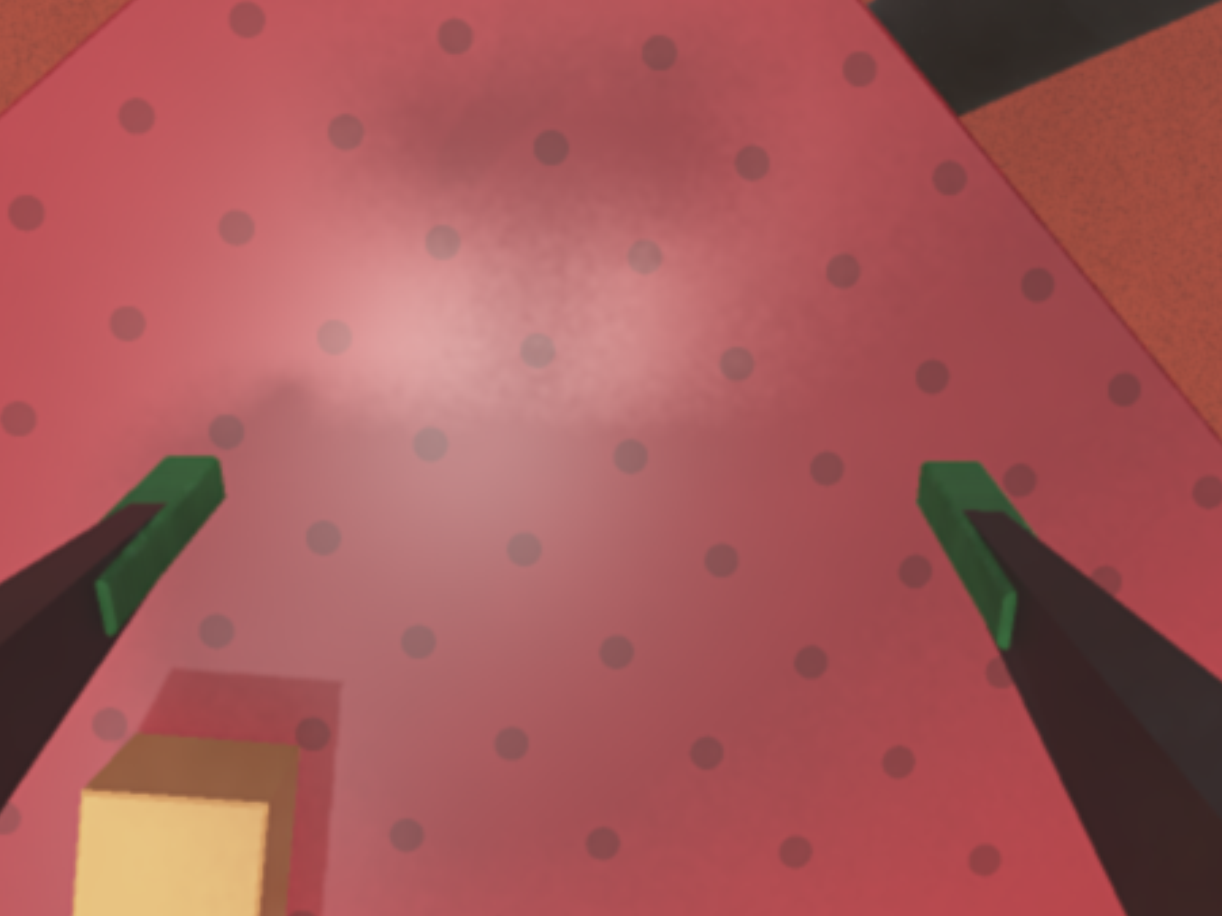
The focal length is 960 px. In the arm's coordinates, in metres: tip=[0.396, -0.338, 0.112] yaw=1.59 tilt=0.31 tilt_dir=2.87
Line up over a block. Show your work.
Block: pixel (185, 852)
Where the gripper would land: (556, 413)
Gap right in the picture ≈ -0.084 m
Gap up in the picture ≈ -0.094 m
Picture right, in the arm's axes = (cos(yaw), sin(yaw)) = (cos(1.59), sin(1.59)) = (-0.019, 1.000)
Picture up, in the arm's axes = (-sin(yaw), cos(yaw)) = (-1.000, -0.019)
Move = gap right × picture right + gap up × picture up = -0.084 × (-0.019, 1.000) + (-0.094) × (-1.000, -0.019) = (0.096, -0.082) m
Goal = tip + move = (0.396, -0.338) + (0.096, -0.082) = (0.492, -0.420) m
Length of the move = √(0.096² + (-0.082)²) = 0.126 m
Lined up to begin with (within 0.02 m)? 0.126 ≥ 0.02, so no
